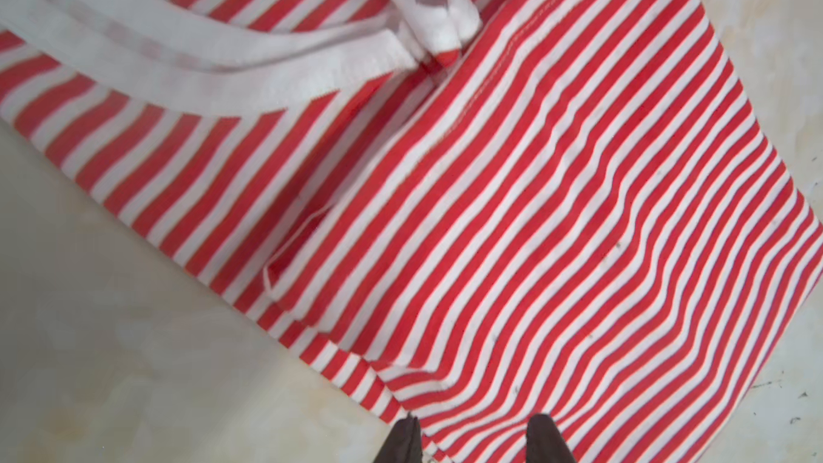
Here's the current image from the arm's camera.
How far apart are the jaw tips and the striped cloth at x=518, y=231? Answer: About 77 millimetres straight-line.
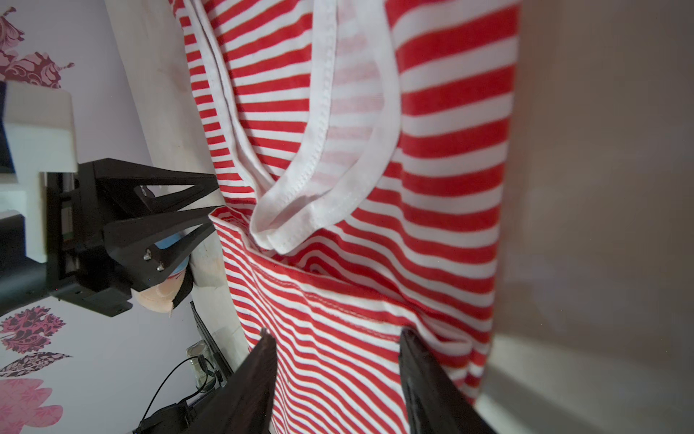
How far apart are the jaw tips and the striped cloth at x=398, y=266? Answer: About 38 millimetres straight-line.
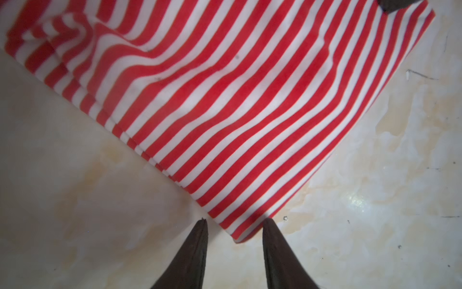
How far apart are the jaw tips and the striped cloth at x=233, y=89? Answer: About 77 millimetres straight-line.
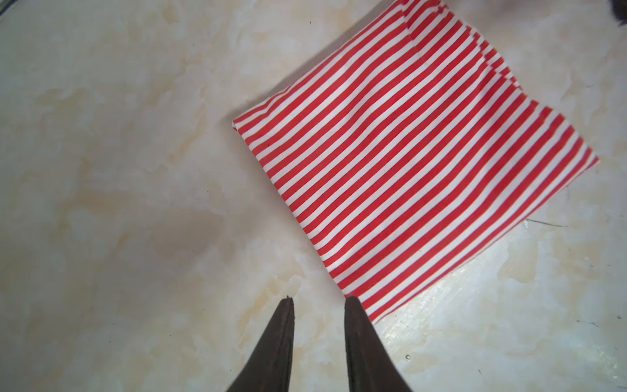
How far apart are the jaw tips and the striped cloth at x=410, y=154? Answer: About 134 millimetres straight-line.
